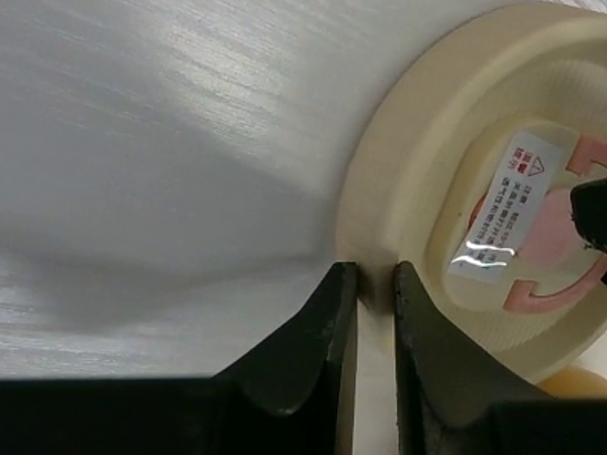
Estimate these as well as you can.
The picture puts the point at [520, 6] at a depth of 14 centimeters.
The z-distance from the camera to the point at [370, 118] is 14 centimeters.
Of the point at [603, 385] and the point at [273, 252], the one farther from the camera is the point at [603, 385].
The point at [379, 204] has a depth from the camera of 13 centimeters.
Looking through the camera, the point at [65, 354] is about 13 centimeters away.
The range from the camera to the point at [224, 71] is 12 centimeters.
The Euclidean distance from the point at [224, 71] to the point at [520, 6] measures 8 centimeters.
